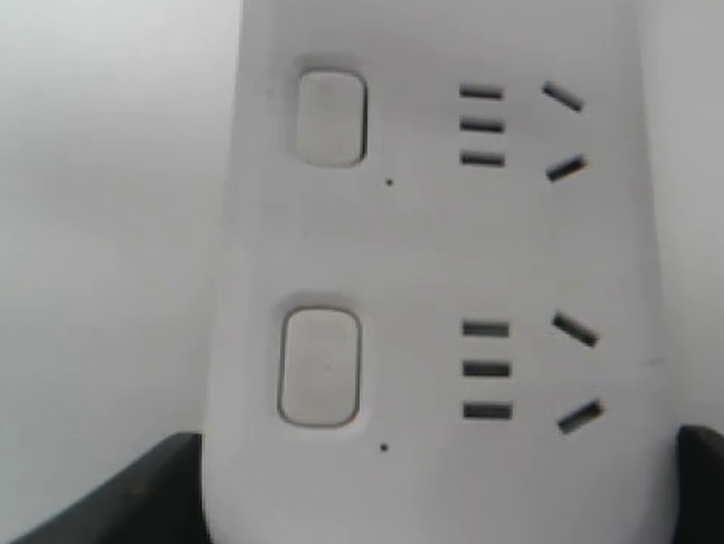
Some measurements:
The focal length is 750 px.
- gap between jaw tips and the power strip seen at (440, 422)? Reply in plain English.
- Distance is 2.0cm.
